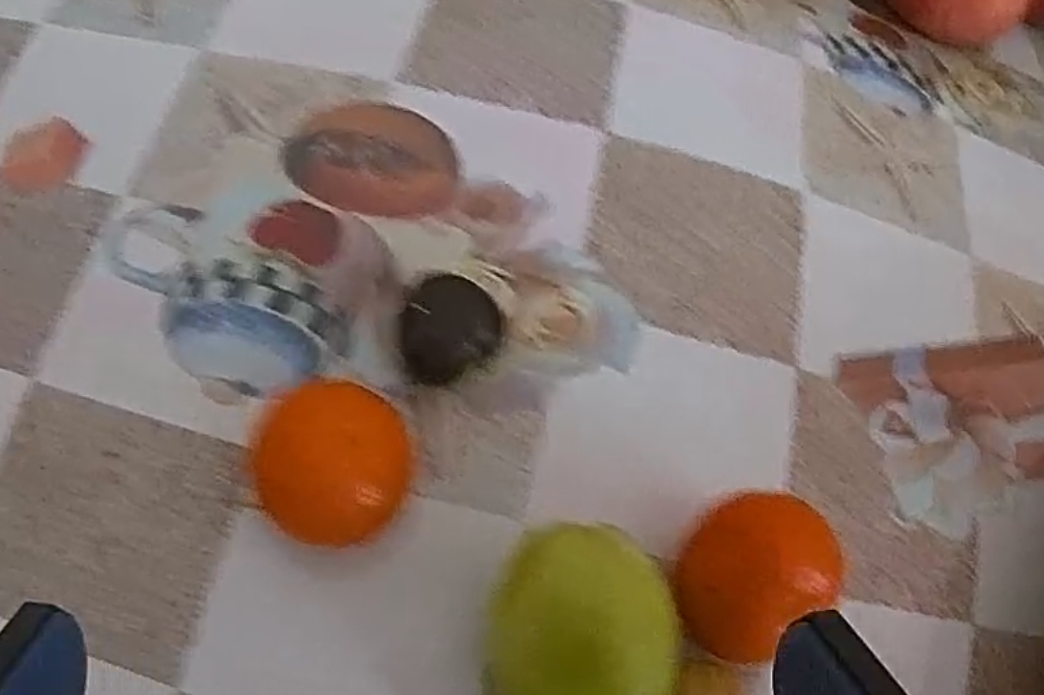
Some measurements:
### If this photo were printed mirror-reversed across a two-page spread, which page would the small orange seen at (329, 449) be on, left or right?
Right

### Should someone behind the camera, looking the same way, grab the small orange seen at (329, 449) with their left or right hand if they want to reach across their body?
Right

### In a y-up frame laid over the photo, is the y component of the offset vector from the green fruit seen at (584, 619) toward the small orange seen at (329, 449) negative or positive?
Positive

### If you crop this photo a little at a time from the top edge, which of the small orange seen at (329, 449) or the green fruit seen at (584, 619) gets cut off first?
The small orange

